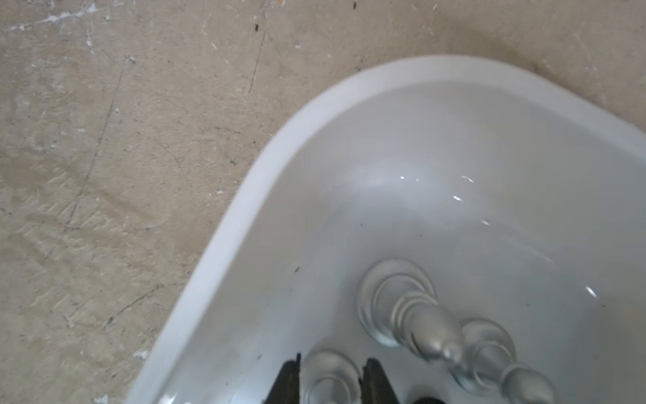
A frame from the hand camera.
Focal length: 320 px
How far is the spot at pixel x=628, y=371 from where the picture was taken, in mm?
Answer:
126 millimeters
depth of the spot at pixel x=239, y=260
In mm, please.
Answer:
67 millimeters
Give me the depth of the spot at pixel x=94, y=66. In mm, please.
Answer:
133 millimeters
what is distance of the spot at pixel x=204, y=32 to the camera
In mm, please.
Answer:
136 millimeters
